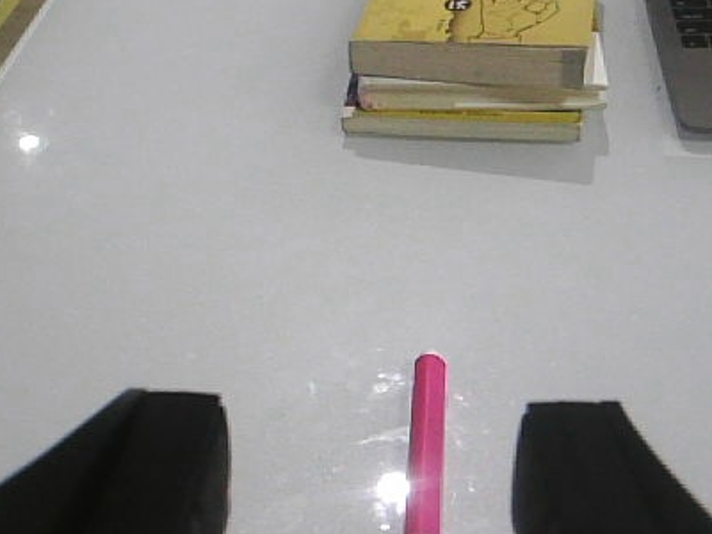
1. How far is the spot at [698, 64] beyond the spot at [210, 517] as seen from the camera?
Compared with the spot at [210, 517], the spot at [698, 64] is farther from the lens by 48.2 cm.
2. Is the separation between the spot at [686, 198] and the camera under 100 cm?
Yes
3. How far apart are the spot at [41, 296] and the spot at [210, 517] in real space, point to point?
The spot at [41, 296] and the spot at [210, 517] sit about 41.3 cm from each other.
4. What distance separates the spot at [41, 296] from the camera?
The spot at [41, 296] sits 48.8 cm from the camera.
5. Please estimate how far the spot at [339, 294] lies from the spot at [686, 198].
The straight-line distance between the spot at [339, 294] and the spot at [686, 198] is 21.4 cm.
